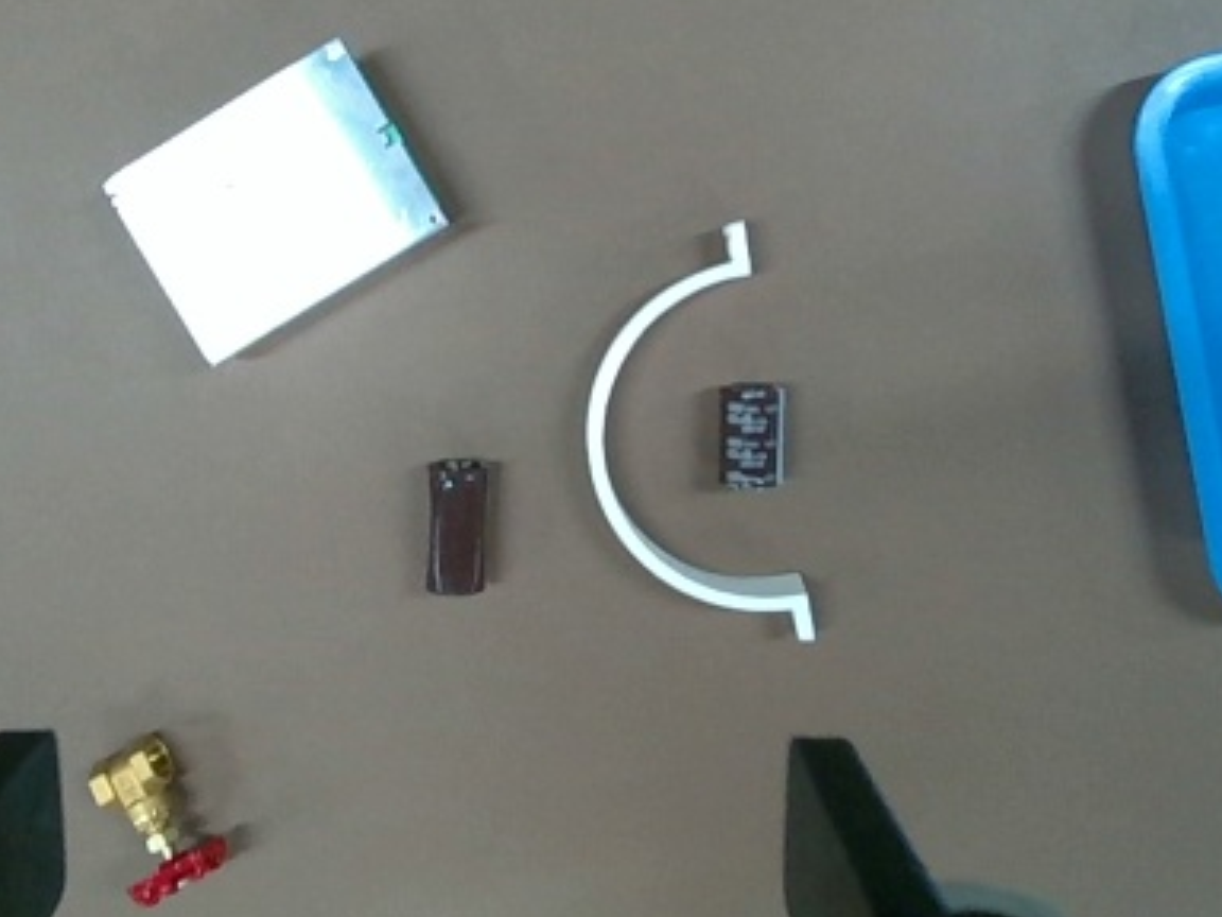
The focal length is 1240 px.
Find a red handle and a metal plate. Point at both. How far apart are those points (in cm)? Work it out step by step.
Red handle: at (182, 870), depth ≈ 60.7 cm
Metal plate: at (275, 199), depth ≈ 56.5 cm
Difference across the image ≈ 33.1 cm
Depth difference = 60.7 - 56.5 = 4.2 cm
Total distance = sqrt(difference across the image^2 + depth difference^2) = sqrt(33.1^2 + 4.2^2) = 33.4 cm
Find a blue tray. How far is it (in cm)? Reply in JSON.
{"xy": [1188, 351], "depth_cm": 55.3}
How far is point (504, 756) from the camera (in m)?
0.619
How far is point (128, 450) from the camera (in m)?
0.618
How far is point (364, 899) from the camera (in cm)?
63.0
